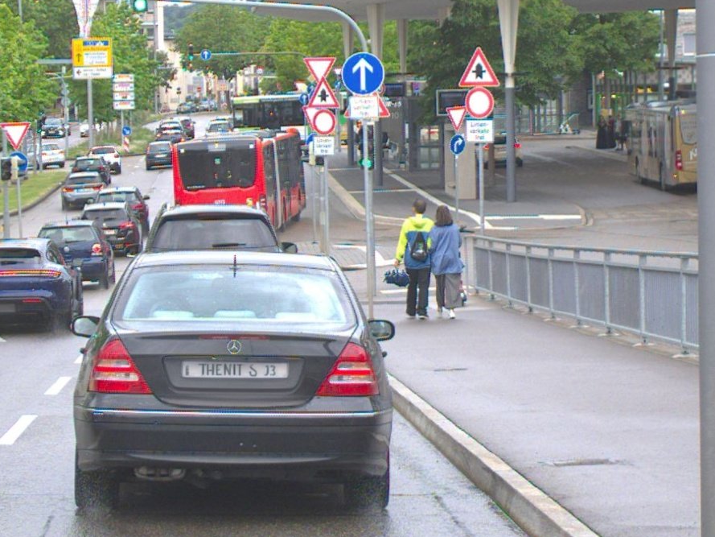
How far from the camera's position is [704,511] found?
13.3 metres

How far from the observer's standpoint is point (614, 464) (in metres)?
15.9

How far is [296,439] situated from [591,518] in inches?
60.3

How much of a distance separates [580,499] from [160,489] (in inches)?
86.0

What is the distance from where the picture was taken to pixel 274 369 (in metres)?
13.6

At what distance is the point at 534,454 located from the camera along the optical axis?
16.6 m

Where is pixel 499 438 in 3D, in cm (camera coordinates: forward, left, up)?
(1801, -92, -110)

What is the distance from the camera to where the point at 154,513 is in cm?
1444

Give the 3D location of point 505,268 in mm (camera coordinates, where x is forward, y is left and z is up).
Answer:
(45438, -2433, 4)

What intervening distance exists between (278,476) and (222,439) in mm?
343

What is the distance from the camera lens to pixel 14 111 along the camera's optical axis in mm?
64112

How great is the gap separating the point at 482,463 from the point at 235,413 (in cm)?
385

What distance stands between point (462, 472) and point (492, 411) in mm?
2932

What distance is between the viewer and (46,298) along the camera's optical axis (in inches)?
1554

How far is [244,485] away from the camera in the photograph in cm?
1379

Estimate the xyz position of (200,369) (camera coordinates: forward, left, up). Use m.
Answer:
(13.67, 0.78, -0.50)

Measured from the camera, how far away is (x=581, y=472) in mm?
15331

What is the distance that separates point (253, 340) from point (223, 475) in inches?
27.2
